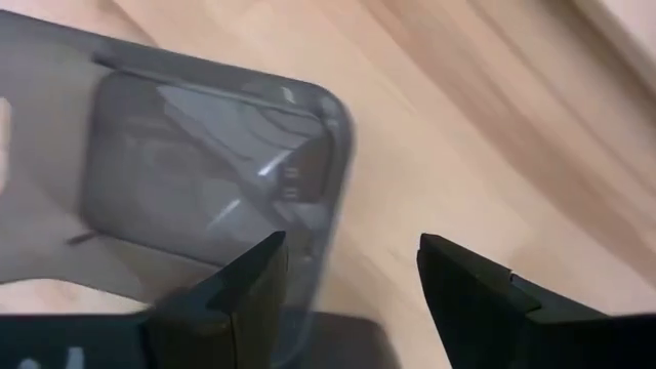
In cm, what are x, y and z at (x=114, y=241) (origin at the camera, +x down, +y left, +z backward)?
(4.1, 15.9, -24.6)

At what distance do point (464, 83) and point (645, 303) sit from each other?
193 mm

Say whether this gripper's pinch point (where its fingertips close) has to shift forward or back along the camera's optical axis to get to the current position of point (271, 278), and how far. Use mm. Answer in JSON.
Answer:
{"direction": "back", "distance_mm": 28}

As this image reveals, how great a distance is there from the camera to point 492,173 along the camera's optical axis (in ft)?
0.72

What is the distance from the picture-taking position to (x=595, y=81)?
20.8 centimetres

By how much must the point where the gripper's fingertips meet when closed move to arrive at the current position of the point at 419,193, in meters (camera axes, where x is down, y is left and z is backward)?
(-0.014, -0.052, -0.115)

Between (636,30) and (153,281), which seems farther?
(153,281)

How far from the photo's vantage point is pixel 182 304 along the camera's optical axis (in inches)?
2.38

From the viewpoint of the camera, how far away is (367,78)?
21.8cm

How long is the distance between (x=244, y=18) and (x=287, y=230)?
0.15 metres

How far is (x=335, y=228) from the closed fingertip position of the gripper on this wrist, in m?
0.12

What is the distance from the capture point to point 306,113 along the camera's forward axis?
0.22 metres

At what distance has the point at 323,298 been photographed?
239 millimetres

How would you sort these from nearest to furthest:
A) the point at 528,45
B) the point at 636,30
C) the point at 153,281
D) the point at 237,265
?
1. the point at 237,265
2. the point at 636,30
3. the point at 528,45
4. the point at 153,281

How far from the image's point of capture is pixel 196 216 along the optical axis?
238 millimetres

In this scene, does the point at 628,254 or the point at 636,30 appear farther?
the point at 628,254

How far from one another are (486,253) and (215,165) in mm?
197

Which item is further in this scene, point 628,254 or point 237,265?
point 628,254

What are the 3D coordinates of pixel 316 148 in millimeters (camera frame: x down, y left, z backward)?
(-26, 7, -226)

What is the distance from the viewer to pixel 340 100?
221 mm

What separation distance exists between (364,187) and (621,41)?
6.54 inches

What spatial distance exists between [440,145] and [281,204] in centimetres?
11.5

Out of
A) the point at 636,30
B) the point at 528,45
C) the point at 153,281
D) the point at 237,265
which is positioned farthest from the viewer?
the point at 153,281

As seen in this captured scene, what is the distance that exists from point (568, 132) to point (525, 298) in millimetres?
199

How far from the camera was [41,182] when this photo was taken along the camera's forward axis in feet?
0.80

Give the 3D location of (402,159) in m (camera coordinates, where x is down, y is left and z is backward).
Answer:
(-0.018, -0.050, -0.223)

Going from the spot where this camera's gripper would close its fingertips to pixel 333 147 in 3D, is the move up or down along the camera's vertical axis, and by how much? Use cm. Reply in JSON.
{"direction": "up", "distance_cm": 4.5}
